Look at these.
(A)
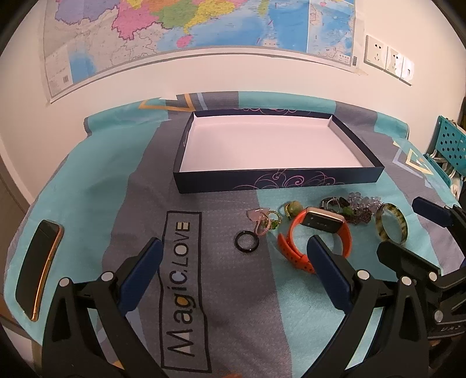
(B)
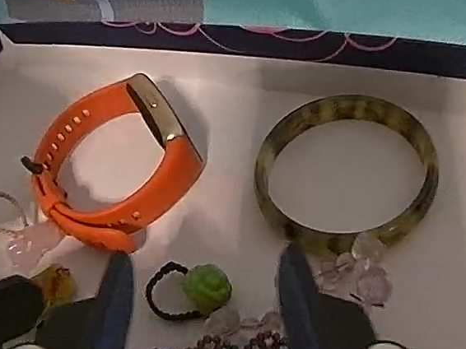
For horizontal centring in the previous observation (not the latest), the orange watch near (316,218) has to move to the left.
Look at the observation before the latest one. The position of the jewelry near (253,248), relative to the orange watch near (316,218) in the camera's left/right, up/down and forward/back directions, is 6.3 cm left, 2.6 cm down and 0.4 cm back.
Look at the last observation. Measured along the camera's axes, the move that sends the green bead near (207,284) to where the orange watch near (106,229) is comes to 3.3 cm left, 1.4 cm up and 1.6 cm forward.
